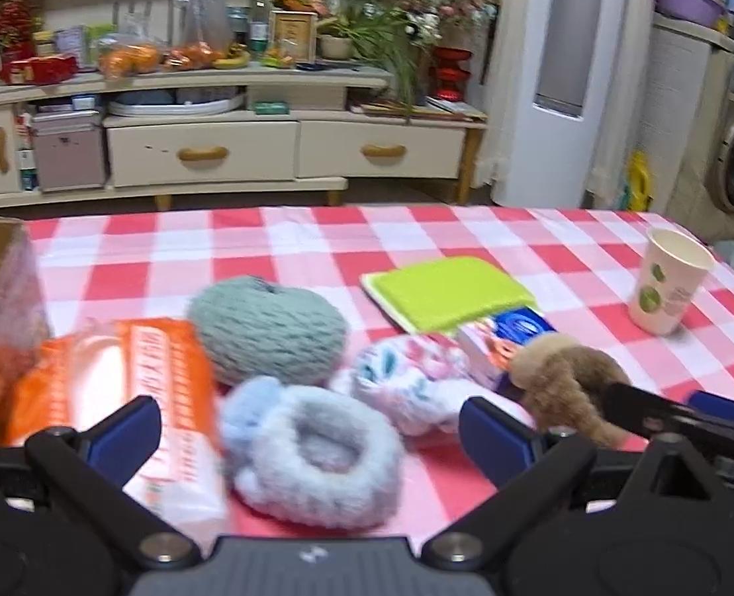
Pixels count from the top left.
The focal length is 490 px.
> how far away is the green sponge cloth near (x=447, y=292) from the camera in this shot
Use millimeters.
345
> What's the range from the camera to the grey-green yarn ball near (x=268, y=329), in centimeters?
24.9
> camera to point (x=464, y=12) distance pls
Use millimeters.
1269
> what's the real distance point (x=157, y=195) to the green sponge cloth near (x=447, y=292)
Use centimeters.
108.5
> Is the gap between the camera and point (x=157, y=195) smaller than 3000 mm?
yes
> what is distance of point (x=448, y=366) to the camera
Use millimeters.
258
